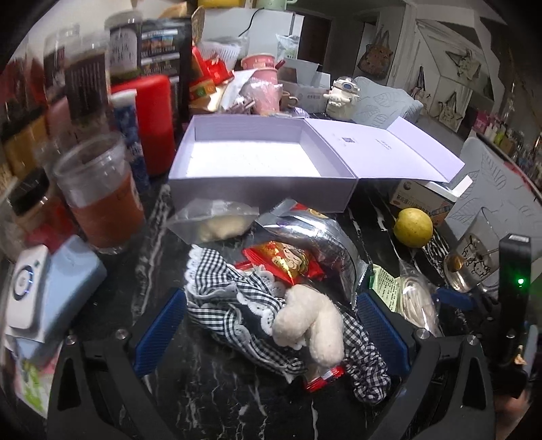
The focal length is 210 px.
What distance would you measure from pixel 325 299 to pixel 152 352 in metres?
0.107

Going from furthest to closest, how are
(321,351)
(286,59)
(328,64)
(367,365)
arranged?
(328,64), (286,59), (367,365), (321,351)

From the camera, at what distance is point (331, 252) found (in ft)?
0.586

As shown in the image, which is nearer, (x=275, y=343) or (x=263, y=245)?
(x=275, y=343)

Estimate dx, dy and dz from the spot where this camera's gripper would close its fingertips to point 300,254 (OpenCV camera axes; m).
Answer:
(0.026, -0.013, 0.041)

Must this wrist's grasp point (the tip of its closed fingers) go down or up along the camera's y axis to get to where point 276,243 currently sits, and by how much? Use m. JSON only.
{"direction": "up", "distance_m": 0.023}

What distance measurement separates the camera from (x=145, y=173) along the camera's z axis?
244 millimetres

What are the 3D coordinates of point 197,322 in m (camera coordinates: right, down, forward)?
(-0.049, 0.064, 0.126)

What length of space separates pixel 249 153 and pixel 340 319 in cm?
31.5

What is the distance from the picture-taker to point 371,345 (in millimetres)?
129

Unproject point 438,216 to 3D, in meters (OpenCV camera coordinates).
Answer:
(0.304, -0.023, 0.284)

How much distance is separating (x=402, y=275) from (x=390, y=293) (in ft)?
0.168

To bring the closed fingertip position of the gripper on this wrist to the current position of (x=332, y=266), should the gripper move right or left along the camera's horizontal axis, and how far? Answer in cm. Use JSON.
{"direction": "right", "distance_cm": 5.7}

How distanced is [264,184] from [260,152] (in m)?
0.167

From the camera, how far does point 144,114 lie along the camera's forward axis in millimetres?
206

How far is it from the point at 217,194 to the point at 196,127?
221mm

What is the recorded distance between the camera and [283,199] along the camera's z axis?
0.798 ft

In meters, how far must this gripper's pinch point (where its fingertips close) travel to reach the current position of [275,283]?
0.010

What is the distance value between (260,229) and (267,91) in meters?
0.350

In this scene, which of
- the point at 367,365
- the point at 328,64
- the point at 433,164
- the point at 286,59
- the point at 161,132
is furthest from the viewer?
the point at 328,64

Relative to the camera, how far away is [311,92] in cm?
56.1

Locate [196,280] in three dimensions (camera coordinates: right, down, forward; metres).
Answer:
(-0.052, 0.037, 0.139)

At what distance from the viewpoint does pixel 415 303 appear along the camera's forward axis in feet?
0.539

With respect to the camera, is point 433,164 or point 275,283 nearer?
point 275,283

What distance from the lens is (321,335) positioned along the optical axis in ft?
0.329

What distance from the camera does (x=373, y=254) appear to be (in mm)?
237

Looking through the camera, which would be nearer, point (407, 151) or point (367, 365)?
point (367, 365)
